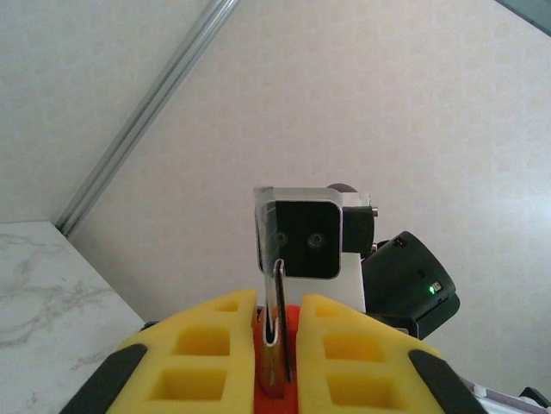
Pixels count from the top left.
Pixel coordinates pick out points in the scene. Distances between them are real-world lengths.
* **Euclidean distance the spot at pixel (206, 215) to the spot at pixel (170, 260):** 0.139 m.
* **Euclidean distance the spot at pixel (310, 197) to the spot at pixel (92, 254):** 0.823 m.
* **Euclidean distance the spot at pixel (133, 329) to the spot at pixel (296, 262):** 0.642 m.
* **camera range to the spot at pixel (170, 260):** 0.781 m.
* **the spot at pixel (92, 254) observed depth:** 0.829 m.
* **camera-to-spot at pixel (133, 329) distance:** 0.687 m.
